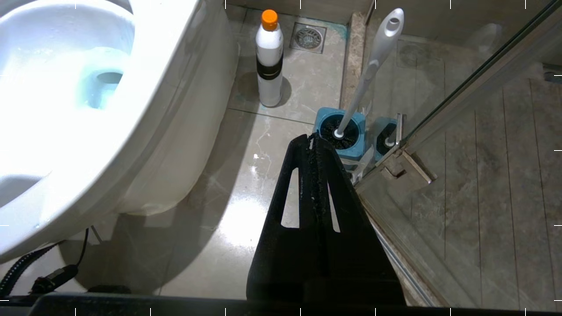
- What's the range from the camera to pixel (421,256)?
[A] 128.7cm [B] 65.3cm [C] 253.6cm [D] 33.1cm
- B
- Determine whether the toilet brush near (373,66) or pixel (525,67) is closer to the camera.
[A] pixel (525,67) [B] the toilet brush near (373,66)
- A
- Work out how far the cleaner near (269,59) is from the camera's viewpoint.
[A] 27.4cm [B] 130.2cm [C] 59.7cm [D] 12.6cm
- C
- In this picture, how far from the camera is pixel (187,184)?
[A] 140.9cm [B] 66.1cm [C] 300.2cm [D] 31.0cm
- B
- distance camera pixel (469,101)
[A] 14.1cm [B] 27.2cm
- B
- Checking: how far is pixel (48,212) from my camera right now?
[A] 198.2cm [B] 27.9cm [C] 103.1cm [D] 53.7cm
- B
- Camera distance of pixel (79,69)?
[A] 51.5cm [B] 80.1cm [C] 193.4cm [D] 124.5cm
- A
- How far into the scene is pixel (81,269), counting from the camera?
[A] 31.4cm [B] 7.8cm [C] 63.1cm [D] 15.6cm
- C
